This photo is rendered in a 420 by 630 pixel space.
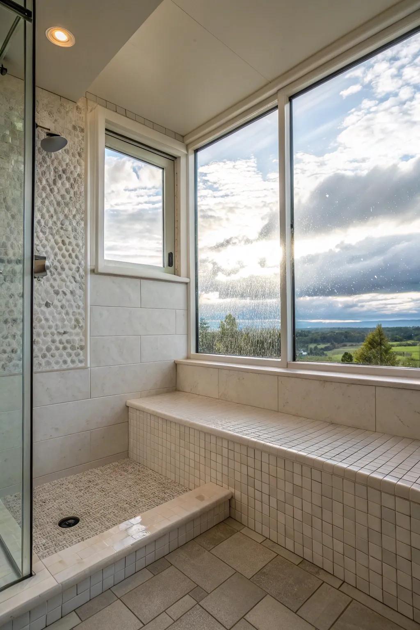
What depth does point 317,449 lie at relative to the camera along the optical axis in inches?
60.9

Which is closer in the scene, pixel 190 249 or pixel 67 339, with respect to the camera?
pixel 67 339

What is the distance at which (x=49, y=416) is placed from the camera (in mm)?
2227

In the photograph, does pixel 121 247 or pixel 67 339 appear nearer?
pixel 67 339

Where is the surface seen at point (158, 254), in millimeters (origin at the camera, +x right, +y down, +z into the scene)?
(-440, -513, 2961)

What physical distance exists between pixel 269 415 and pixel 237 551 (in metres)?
0.77

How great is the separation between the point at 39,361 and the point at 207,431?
1133 millimetres

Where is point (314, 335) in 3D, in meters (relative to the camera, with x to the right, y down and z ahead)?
(0.66, 0.13, 2.20)

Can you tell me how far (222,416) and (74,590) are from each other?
43.3 inches

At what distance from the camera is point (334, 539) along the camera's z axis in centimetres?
140

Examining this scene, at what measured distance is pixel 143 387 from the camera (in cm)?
274

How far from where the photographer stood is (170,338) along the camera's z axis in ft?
9.62

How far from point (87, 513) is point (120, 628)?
701 millimetres

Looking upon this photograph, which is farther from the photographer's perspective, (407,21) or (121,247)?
(121,247)

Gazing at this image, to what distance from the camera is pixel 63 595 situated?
1.26 metres

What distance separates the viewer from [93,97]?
2459 mm

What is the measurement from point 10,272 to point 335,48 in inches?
84.9

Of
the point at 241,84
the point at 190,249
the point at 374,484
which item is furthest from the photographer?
the point at 190,249

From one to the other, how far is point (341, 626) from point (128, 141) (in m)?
3.07

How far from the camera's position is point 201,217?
3029 mm

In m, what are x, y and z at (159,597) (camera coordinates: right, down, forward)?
(-0.19, 1.07, 1.33)

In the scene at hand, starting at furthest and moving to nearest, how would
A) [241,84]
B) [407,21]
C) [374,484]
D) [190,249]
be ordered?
1. [190,249]
2. [241,84]
3. [407,21]
4. [374,484]

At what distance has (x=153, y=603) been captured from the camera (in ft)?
4.27
